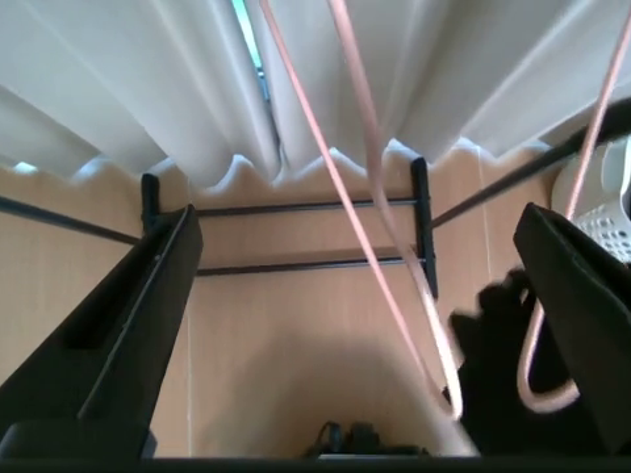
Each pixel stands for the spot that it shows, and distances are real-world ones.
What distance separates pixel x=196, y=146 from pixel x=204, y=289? 16.0 in
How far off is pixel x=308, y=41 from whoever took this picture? 24.6 in
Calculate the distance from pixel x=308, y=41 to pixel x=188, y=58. 8.5 in
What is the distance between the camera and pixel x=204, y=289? 46.9 in
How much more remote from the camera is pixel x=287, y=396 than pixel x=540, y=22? 23.3 in
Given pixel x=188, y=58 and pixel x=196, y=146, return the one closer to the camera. Pixel x=188, y=58
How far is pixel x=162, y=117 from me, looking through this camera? 31.4 in
